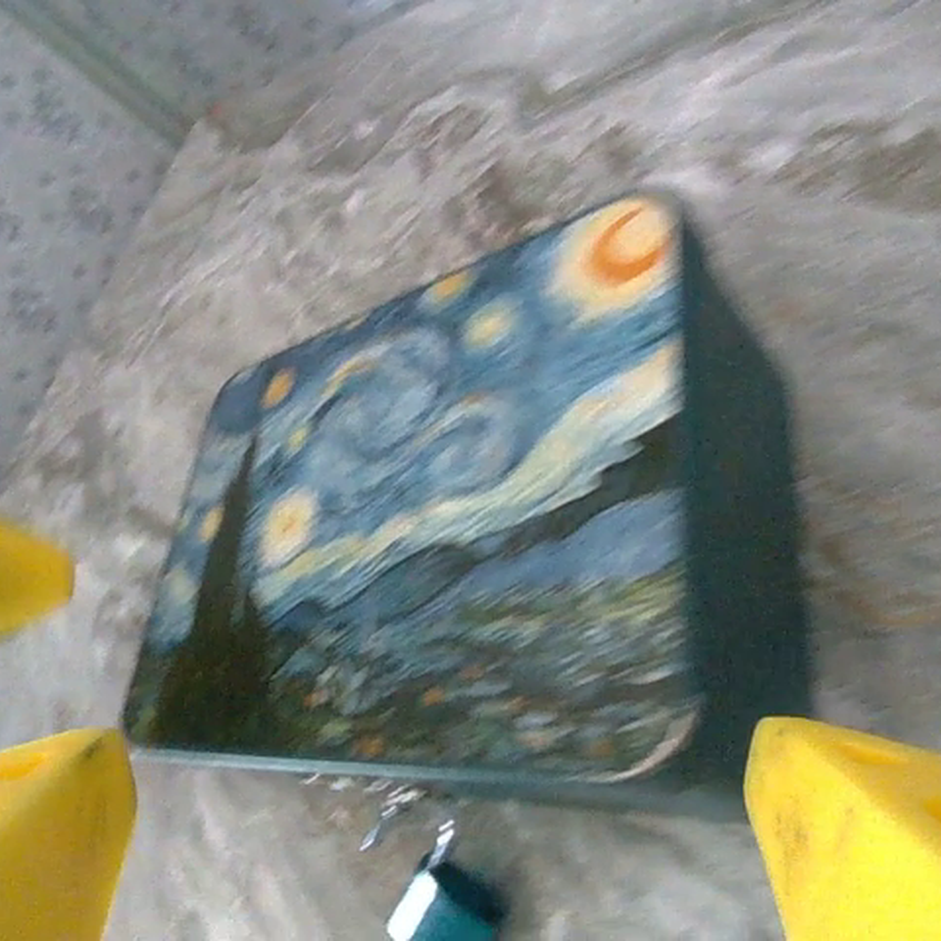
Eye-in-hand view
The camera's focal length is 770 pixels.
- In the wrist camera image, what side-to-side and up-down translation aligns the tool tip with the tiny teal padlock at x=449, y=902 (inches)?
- Right by 0.1 in; down by 4.2 in
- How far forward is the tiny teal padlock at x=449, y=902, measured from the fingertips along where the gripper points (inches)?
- ~2.2 in
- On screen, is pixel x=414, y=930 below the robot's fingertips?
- Yes
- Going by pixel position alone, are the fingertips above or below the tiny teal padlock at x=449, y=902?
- Above
